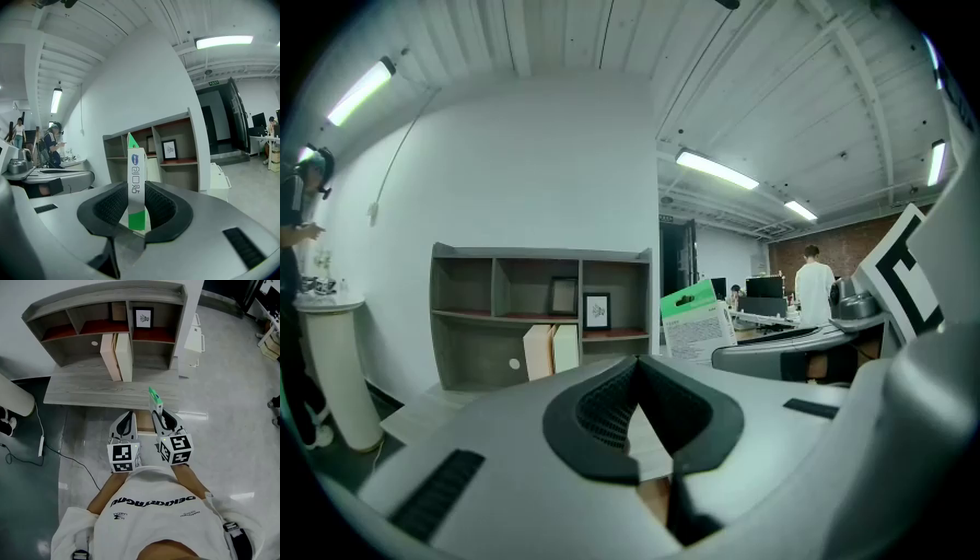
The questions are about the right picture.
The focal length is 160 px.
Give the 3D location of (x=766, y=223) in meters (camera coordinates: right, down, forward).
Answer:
(3.469, -1.397, 3.477)

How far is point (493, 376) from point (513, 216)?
689mm

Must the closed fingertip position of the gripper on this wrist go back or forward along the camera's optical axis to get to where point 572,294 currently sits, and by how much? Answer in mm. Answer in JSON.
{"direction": "forward", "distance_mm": 515}

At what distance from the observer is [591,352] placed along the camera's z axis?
0.649 m

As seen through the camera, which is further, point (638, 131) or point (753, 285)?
point (753, 285)

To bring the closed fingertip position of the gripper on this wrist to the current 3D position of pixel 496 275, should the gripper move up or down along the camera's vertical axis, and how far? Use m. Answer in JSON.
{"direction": "up", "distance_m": 0.062}

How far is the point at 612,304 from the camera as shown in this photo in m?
0.680

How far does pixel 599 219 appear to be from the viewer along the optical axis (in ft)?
2.238

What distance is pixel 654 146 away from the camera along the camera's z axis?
0.786 metres

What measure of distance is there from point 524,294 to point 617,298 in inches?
14.98

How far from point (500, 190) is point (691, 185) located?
2782 mm

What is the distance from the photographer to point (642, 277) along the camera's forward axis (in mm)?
666

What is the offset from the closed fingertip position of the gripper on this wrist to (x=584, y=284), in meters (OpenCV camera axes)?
(-0.209, -0.023, 0.543)

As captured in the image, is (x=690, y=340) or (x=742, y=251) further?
(x=742, y=251)

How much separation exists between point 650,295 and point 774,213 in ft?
15.219

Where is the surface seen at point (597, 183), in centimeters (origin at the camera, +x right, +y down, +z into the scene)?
(-16.1, -43.1, 68.5)

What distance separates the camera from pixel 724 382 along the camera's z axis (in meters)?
0.065

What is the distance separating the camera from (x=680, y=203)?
10.537 feet

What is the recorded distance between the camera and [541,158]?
616 millimetres

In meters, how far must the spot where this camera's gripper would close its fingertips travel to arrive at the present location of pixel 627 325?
0.599

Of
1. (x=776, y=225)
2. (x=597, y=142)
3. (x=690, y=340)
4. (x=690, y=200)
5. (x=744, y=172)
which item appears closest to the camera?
(x=690, y=340)

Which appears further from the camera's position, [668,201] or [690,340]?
[668,201]

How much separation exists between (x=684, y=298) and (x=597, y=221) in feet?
2.011

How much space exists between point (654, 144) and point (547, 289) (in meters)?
0.946

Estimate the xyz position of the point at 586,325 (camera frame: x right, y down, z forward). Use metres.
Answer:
(-0.188, 0.190, 0.627)

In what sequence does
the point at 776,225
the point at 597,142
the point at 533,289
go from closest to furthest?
the point at 533,289 < the point at 597,142 < the point at 776,225

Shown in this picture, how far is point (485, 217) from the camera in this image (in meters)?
0.544
